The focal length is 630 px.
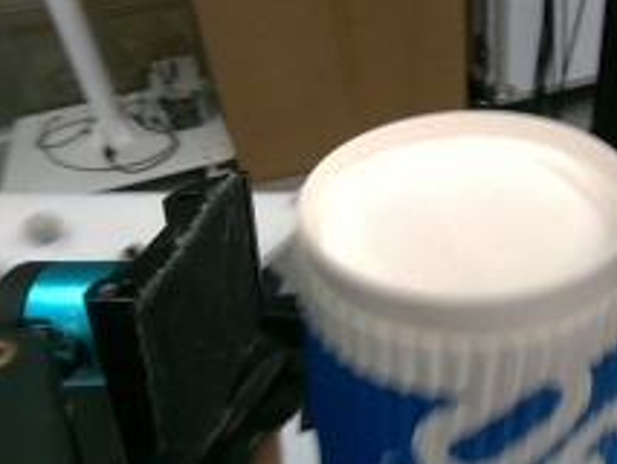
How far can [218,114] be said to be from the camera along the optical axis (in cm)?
218.6

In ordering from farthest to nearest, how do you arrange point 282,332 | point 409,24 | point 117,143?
point 117,143 > point 409,24 > point 282,332

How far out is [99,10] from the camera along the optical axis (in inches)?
86.14

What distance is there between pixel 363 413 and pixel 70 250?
0.092 meters

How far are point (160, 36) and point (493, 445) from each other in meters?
2.346

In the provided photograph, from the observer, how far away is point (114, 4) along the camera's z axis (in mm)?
2188

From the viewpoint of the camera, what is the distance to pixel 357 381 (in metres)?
0.101

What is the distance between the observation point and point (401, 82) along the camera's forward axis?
70.70 inches

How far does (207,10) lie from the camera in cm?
168.4

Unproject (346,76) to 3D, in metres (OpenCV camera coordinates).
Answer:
(0.111, -0.432, 1.777)

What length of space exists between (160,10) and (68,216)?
221.9cm

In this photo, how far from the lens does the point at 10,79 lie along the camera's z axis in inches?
93.73

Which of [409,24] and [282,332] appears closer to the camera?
[282,332]

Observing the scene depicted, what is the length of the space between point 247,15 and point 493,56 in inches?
28.39

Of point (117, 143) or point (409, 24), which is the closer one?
point (409, 24)

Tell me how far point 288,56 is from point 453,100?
49.7 centimetres

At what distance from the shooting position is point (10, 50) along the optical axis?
7.648 ft

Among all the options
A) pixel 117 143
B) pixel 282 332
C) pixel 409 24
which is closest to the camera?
pixel 282 332

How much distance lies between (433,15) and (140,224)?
5.515 ft

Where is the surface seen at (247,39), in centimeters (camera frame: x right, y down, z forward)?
(-15.1, -50.7, 172.5)

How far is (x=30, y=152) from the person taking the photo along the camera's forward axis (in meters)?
2.174

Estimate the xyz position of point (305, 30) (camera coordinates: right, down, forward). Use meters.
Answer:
(0.000, -0.532, 1.704)
